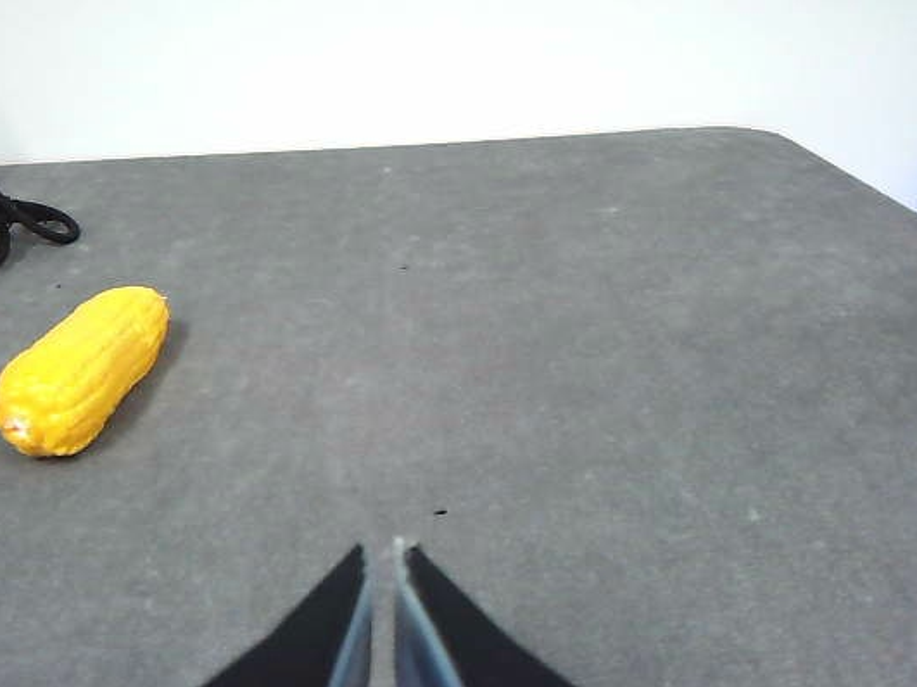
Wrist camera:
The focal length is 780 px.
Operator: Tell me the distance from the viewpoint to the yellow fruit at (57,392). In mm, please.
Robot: about 334 mm
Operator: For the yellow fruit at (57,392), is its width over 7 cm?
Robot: no
